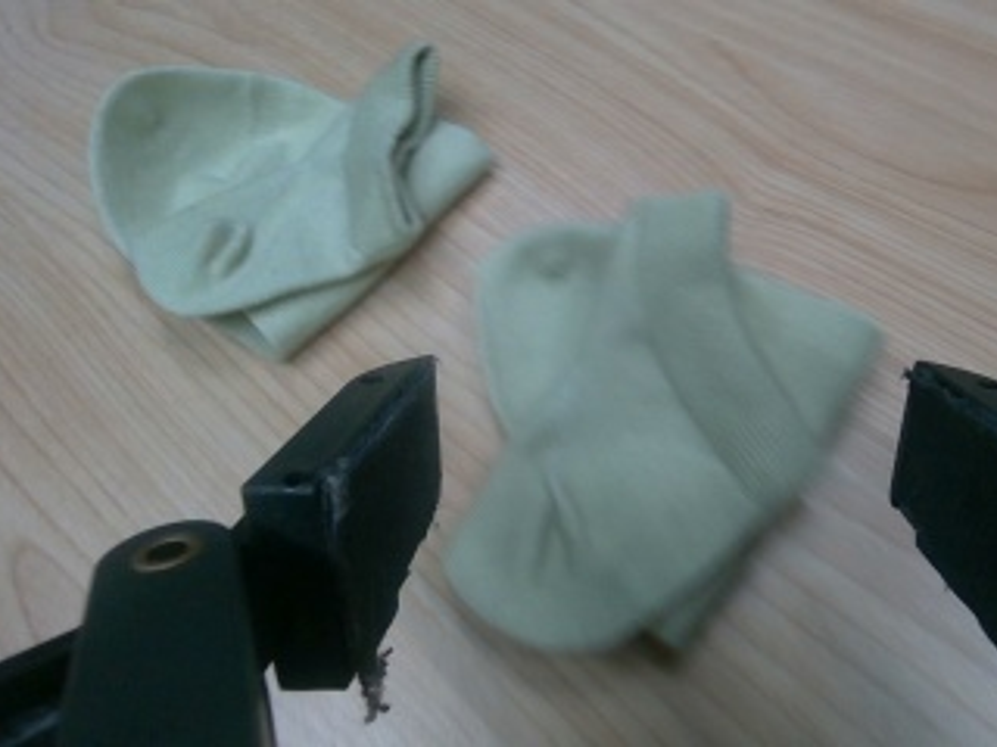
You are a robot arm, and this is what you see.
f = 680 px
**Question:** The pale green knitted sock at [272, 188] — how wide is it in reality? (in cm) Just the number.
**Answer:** 9.1

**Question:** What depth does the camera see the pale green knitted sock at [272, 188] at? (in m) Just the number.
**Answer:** 0.183

